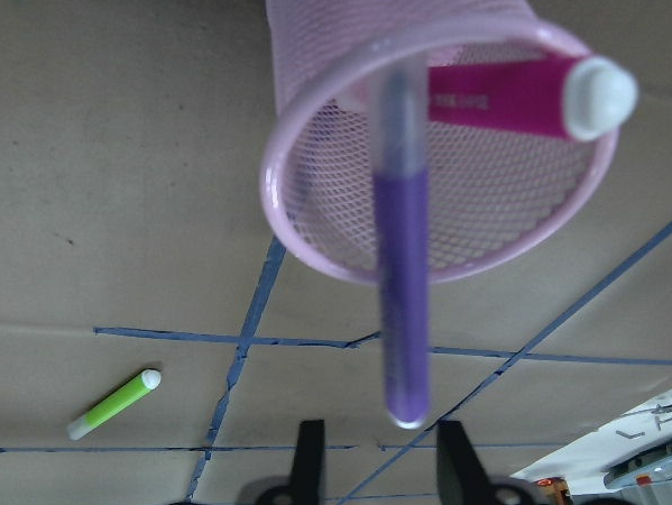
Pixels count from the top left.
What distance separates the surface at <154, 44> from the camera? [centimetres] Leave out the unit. 19.6
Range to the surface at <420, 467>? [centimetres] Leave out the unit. 70.1
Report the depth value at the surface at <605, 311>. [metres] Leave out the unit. 0.402
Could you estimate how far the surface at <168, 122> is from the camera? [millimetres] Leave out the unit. 225
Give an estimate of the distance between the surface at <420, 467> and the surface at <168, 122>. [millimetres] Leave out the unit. 618
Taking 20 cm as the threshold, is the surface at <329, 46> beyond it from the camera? no
